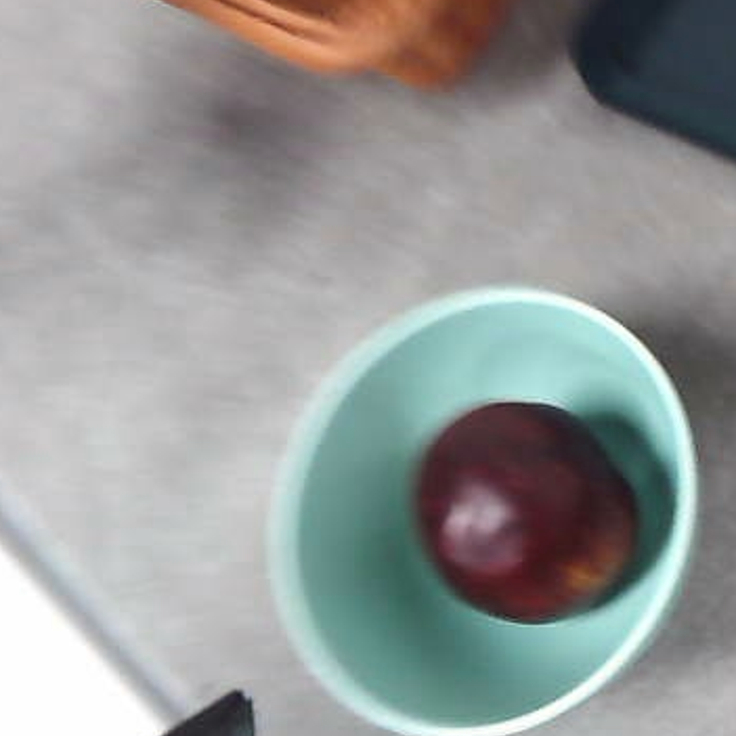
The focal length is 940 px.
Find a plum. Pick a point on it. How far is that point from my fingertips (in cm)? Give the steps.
Where the fingertips would meet: pixel (512, 719), depth ≈ 12.3 cm
Plum: pixel (527, 512), depth ≈ 23.0 cm
Ahead = object depth - fingertip depth = 23.0 - 12.3 = 10.7 cm
Right of the fingertips ≈ 0.4 cm
Down from the fingertips ≈ -2.5 cm
Straight-line distance = √(ahead² + right² + down²) = √(10.7² + 0.4² + (-2.5)²) = 11.0 cm
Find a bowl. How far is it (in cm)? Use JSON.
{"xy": [342, 602], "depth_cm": 26.9}
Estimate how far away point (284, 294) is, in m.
0.37
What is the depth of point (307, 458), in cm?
28.3
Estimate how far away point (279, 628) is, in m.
0.33
